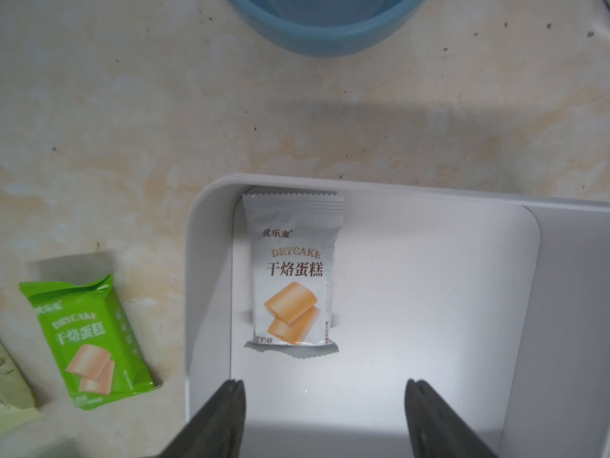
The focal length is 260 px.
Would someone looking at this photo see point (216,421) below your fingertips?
Yes.
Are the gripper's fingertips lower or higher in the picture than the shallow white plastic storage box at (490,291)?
Lower.
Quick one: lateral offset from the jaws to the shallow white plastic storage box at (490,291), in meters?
0.104 meters to the right.
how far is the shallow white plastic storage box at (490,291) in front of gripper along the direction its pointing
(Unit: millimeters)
60 millimeters.
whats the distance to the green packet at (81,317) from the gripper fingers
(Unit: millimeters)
144 millimeters.
